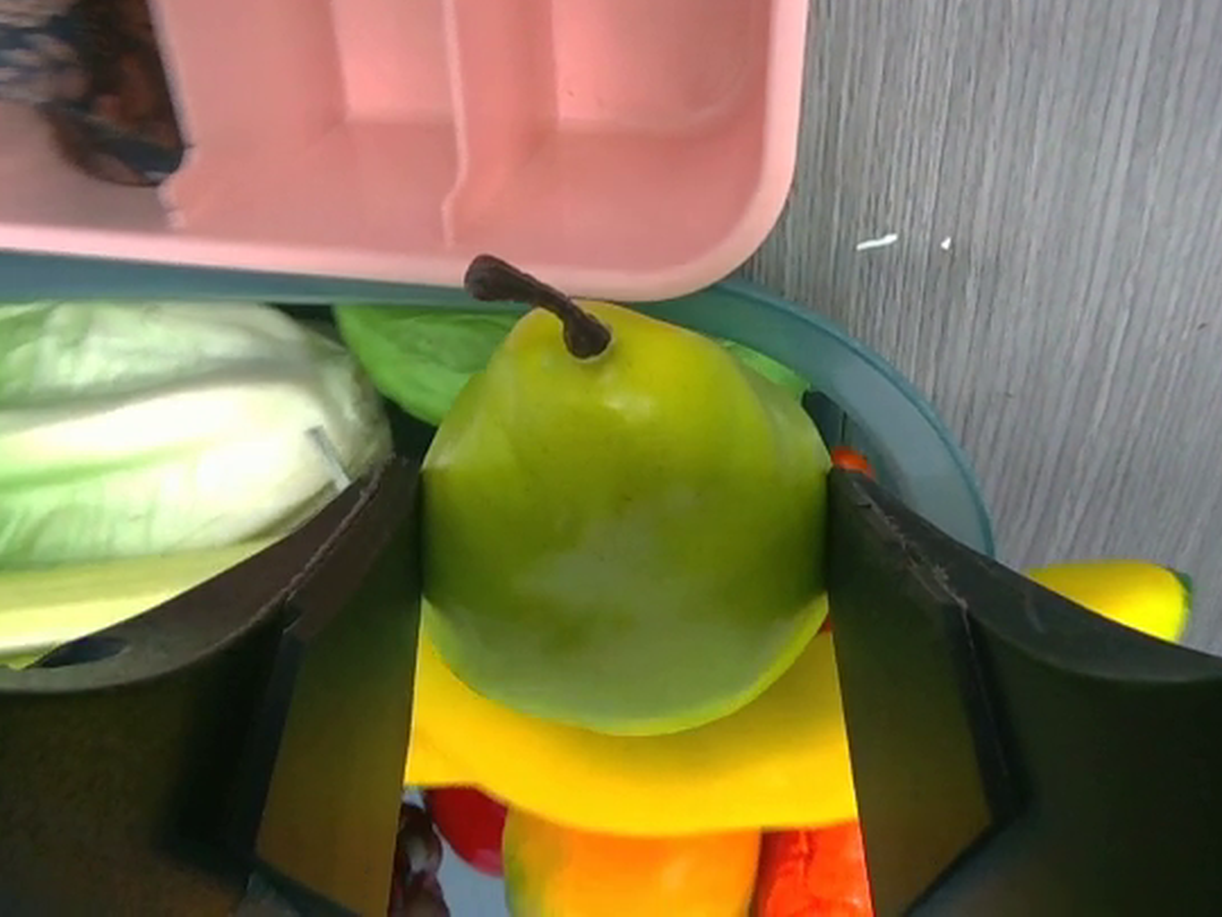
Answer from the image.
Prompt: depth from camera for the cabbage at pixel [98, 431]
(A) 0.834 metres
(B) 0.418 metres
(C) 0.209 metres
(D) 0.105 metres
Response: C

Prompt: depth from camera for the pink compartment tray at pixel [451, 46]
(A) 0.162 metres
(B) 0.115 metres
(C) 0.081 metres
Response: A

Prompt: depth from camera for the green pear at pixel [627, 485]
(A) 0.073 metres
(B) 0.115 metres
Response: B

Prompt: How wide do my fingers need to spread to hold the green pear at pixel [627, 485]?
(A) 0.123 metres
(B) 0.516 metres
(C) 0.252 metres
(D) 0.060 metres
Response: D

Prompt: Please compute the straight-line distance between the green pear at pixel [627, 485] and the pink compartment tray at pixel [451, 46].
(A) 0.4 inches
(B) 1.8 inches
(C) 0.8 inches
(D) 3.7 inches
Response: D

